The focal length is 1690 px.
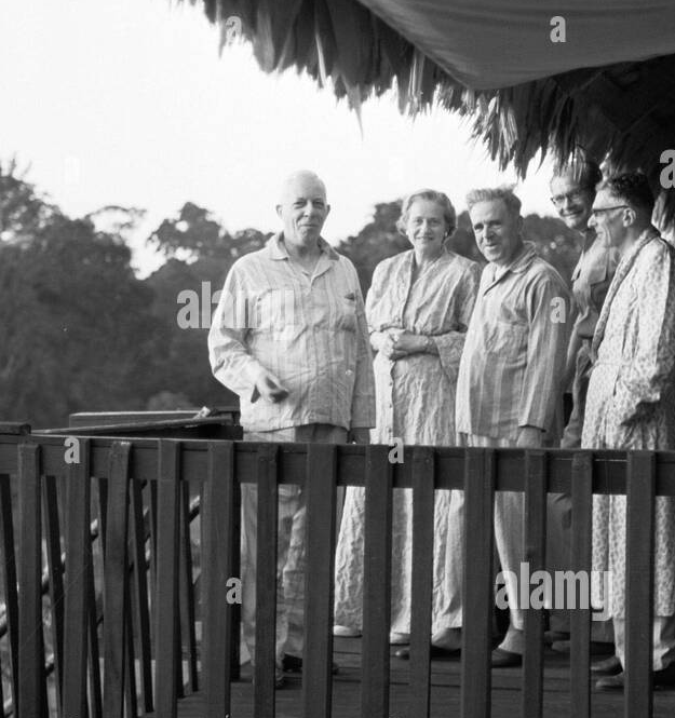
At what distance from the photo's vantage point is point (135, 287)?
27524mm

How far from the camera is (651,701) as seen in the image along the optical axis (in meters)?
3.42

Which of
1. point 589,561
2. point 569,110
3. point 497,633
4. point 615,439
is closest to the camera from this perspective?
point 589,561

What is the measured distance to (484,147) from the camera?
27.1 ft

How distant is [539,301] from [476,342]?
0.25 metres

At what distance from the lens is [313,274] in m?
5.80

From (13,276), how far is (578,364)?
21389mm

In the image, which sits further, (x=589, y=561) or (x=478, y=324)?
(x=478, y=324)

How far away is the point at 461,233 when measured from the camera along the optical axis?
68.9 feet

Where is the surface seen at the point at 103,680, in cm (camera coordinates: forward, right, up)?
(407, -57, -78)

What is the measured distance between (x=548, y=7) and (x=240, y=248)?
69.2 feet

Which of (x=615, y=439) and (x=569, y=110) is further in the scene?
(x=569, y=110)

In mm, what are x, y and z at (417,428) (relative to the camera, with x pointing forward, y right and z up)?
(5981, 281, -244)

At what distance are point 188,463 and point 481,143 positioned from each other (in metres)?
4.79

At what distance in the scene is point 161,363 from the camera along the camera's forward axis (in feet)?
89.5

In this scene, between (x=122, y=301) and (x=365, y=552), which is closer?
(x=365, y=552)

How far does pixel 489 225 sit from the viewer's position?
562cm

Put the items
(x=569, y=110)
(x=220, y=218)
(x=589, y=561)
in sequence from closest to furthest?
(x=589, y=561)
(x=569, y=110)
(x=220, y=218)

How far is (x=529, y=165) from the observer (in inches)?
321

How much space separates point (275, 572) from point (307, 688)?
0.26 metres

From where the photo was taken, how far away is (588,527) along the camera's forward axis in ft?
11.4

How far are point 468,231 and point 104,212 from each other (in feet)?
29.2

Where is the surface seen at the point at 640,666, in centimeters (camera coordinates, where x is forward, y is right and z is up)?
(349, 62, -63)
